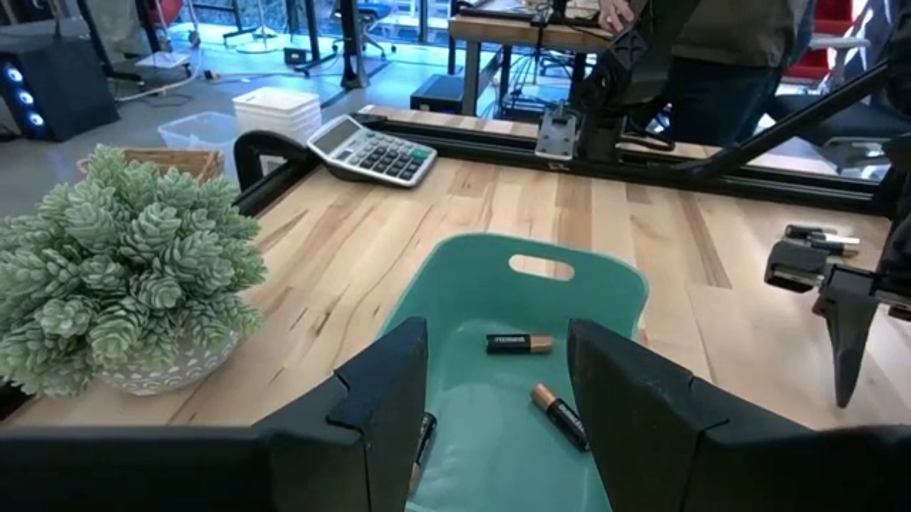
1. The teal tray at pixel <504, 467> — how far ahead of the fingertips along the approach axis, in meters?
0.117 meters.
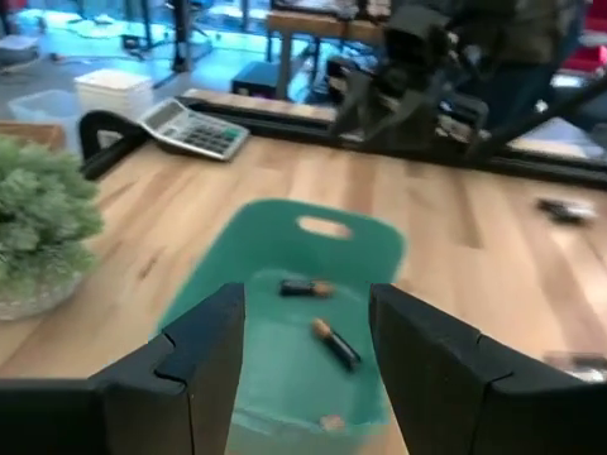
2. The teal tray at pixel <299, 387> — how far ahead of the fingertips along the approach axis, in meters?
0.151 meters.
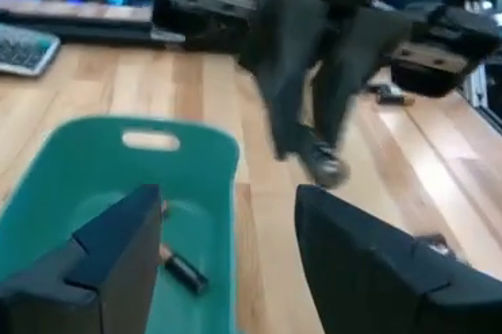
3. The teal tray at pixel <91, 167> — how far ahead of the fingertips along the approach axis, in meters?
0.238 meters.
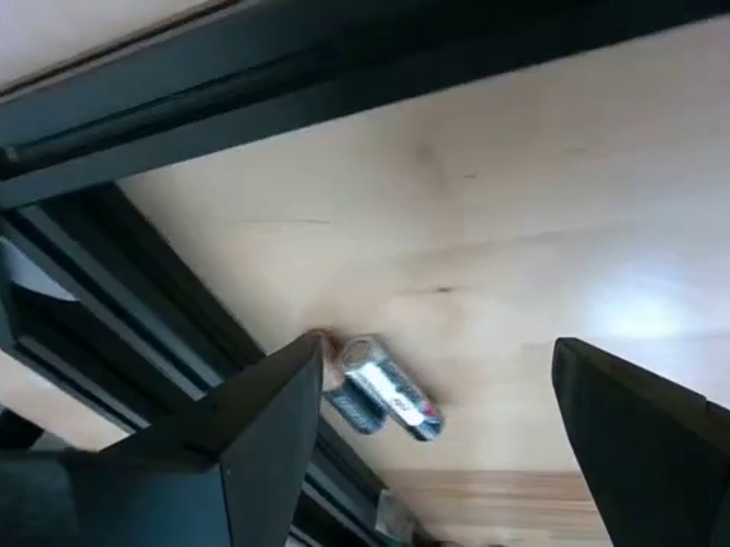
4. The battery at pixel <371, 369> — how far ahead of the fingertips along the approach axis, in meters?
0.041 meters.
